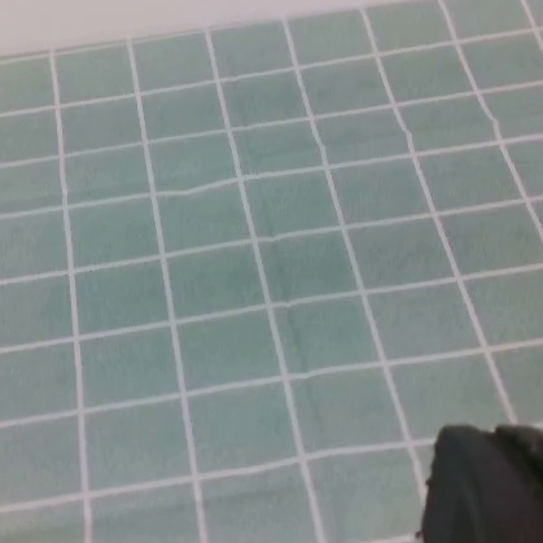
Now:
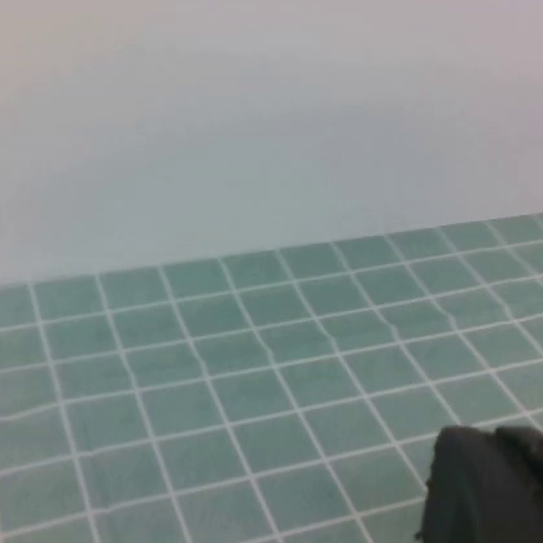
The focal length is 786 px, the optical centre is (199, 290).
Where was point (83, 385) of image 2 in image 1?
[261, 177]
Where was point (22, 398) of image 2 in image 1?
[195, 189]
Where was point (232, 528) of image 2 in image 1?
[425, 348]
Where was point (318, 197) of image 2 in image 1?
out of view
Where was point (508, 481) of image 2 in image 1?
on the gripper
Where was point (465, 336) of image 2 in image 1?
out of view
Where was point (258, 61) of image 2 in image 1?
out of view
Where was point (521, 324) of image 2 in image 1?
out of view
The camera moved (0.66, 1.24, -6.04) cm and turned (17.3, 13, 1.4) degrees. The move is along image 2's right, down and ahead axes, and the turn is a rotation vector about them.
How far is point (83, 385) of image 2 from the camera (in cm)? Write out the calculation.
Same point in image 1: (261, 177)
Lens distortion: small
With the camera's turn undone = (261, 177) rotated by (-17.3, -13, -1.4) degrees = (80, 418)
Parallax in y = 418 − 385 = 33 px
Pixels from centre = 418 − 290 = 128 px
Depth = (focal length × move down − pixels from centre × move ahead) / parallax = (786 × 1.24 − 128 × (-6.04)) / 33 = (974.64 − (-773.12)) / 33 = 1747.76 / 33 = 53.0 cm
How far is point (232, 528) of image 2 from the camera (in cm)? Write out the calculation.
Same point in image 1: (425, 348)
Lens distortion: small
With the camera's turn undone = (425, 348) rotated by (-17.3, -13, -1.4) degrees = (253, 590)
Parallax in y = 590 − 528 = 62 px
Pixels from centre = 590 − 290 = 300 px
Depth = (focal length × move down − pixels from centre × move ahead) / parallax = (786 × 1.24 − 300 × (-6.04)) / 62 = (974.64 − (-1812)) / 62 = 2786.64 / 62 = 44.9 cm
